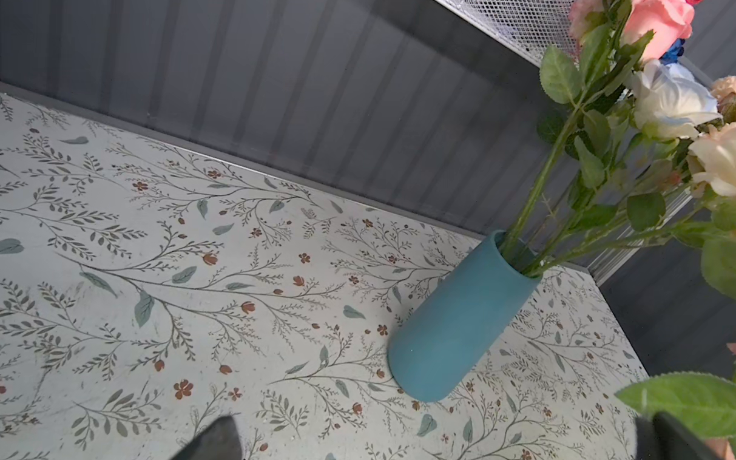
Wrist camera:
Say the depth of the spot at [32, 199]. 19 in
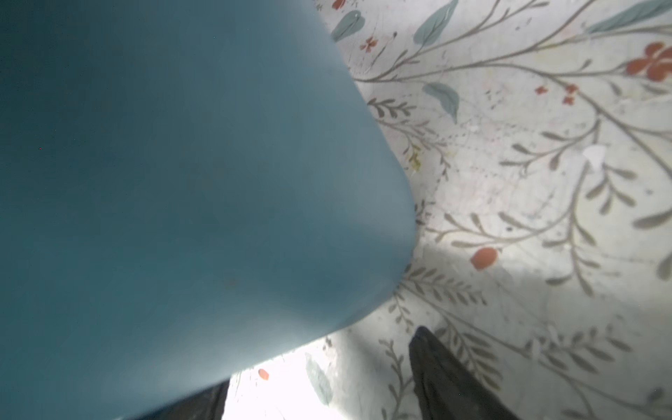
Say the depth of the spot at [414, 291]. 4 in
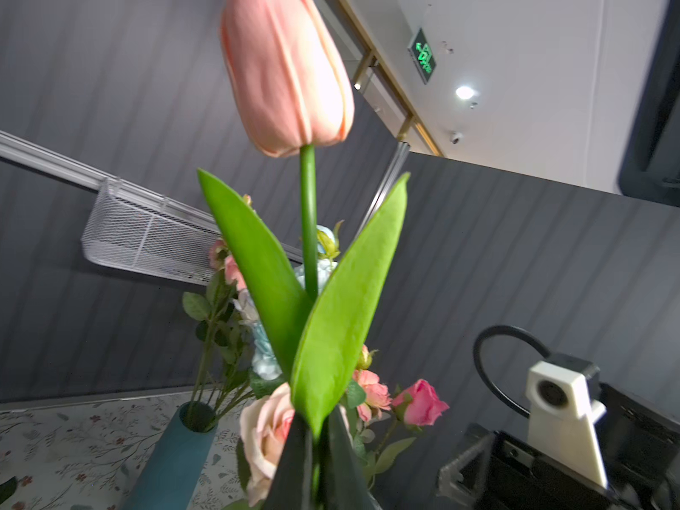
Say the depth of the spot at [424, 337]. 35 in
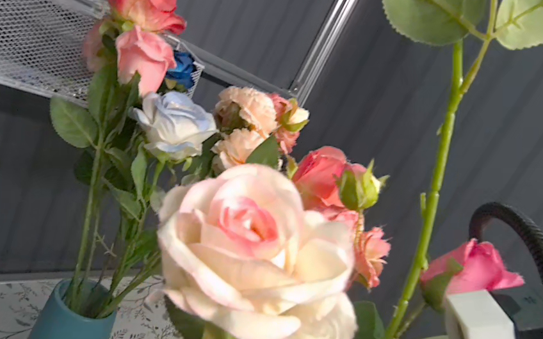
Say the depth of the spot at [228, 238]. 6 in
